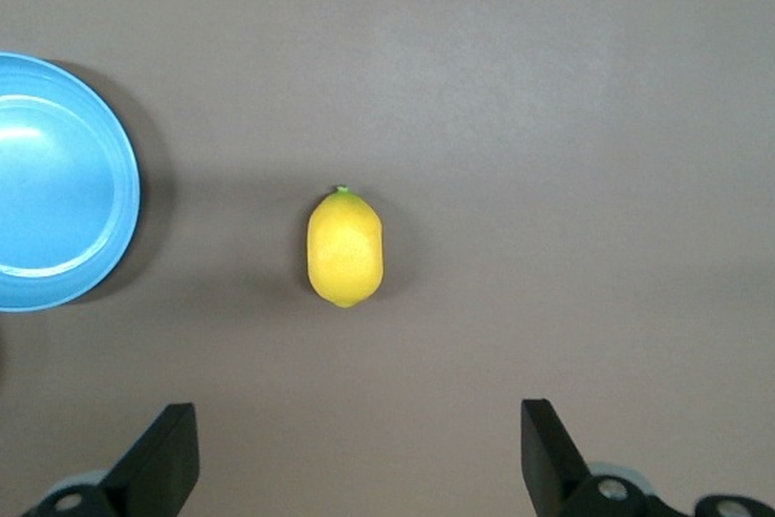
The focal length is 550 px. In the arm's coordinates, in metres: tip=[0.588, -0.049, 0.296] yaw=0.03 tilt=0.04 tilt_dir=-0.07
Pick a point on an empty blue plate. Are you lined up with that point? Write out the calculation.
Empty blue plate: pixel (30, 183)
Going straight down, the gripper lands at: (365, 249)
Error right in the image ≈ -0.264 m
Error up in the image ≈ 0.050 m
Image right, in the arm's axes = (cos(yaw), sin(yaw)) = (cos(0.03), sin(0.03)) = (1.000, 0.030)
Image up, in the arm's axes = (-sin(yaw), cos(yaw)) = (-0.030, 1.000)
Move = error right × image right + error up × image up = -0.264 × (1.000, 0.030) + 0.050 × (-0.030, 1.000) = (-0.266, 0.042) m
Goal = tip + move = (0.588, -0.049) + (-0.266, 0.042) = (0.322, -0.007) m
Distance to move = √((-0.266)² + 0.042²) = 0.269 m
Lined up (within 0.02 m)? 0.269 ≥ 0.02, so no
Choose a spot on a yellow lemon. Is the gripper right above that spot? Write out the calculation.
Yellow lemon: pixel (344, 249)
Going straight down, the gripper lands at: (365, 249)
Error right in the image ≈ -0.016 m
Error up in the image ≈ -0.001 m
Image right, in the arm's axes = (cos(yaw), sin(yaw)) = (cos(0.03), sin(0.03)) = (1.000, 0.030)
Image up, in the arm's axes = (-sin(yaw), cos(yaw)) = (-0.030, 1.000)
Move = error right × image right + error up × image up = -0.016 × (1.000, 0.030) + (-0.001) × (-0.030, 1.000) = (-0.016, -0.001) m
Goal = tip + move = (0.588, -0.049) + (-0.016, -0.001) = (0.572, -0.050) m
Distance to move = √((-0.016)² + (-0.001)²) = 0.016 m
Lined up (within 0.02 m)? 0.016 < 0.02, so yes
